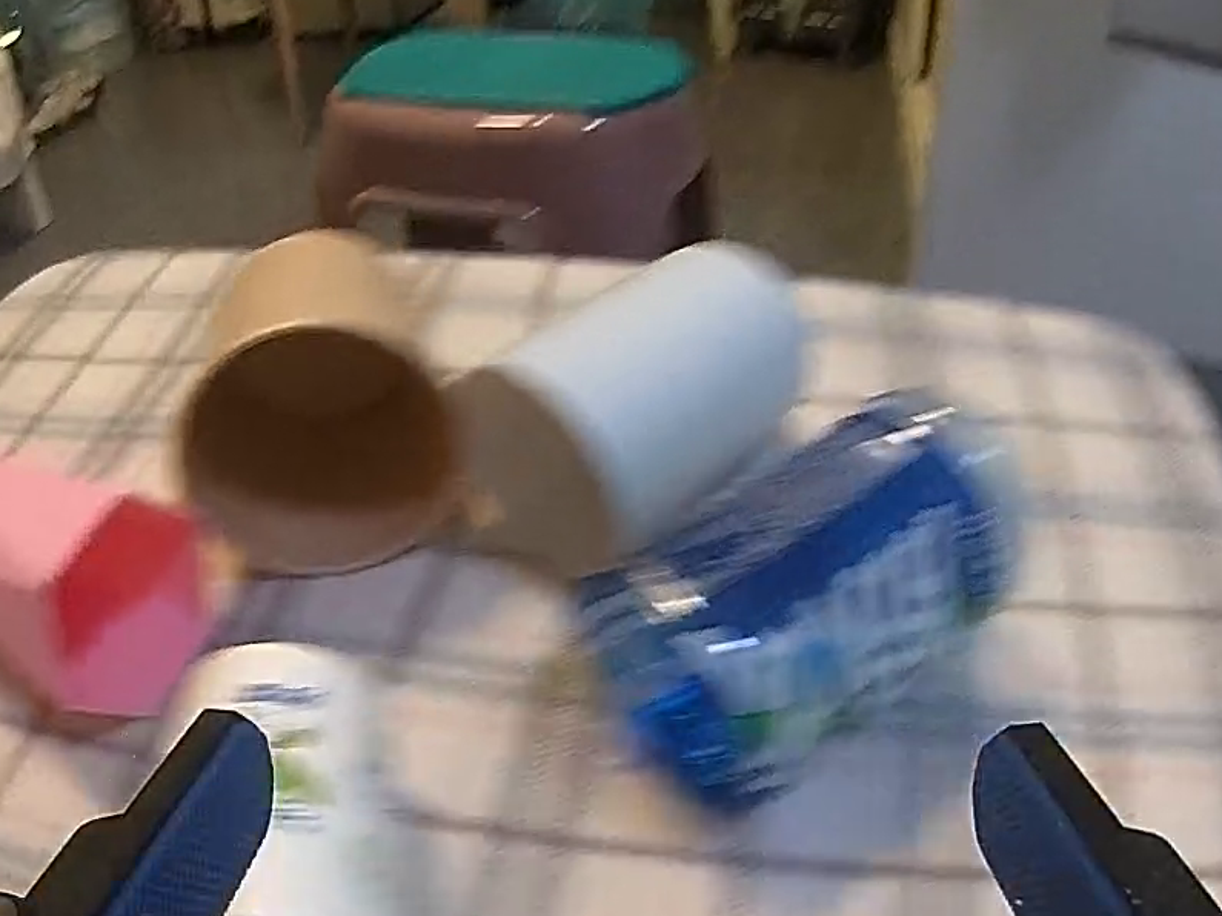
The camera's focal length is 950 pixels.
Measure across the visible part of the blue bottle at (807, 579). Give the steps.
Physical span ≈ 6.0 cm
Edges: (748, 483), (882, 699)
Apparent span = √((882 − 748)² + (699 − 483)²) = 254 px
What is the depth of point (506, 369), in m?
0.252
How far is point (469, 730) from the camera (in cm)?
24.6
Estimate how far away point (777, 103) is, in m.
1.960
